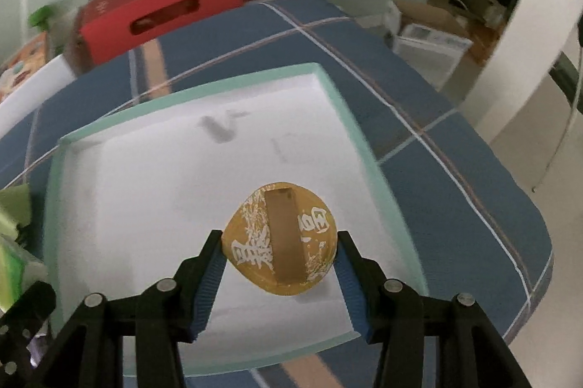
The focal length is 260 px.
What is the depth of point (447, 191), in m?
0.20
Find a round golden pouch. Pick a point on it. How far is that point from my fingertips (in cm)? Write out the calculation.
Where the fingertips would meet: at (278, 239), depth ≈ 12.9 cm
Round golden pouch: at (279, 239), depth ≈ 10.8 cm
Ahead = object depth − fingertip depth = 10.8 − 12.9 = -2.1 cm
Right of the fingertips ≈ 0.0 cm
Down from the fingertips ≈ -0.6 cm
Total distance = √(ahead² + right² + down²) = √((-2.1)² + 0.0² + (-0.6)²) = 2.2 cm
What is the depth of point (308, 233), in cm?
10.9
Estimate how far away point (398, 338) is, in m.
0.05
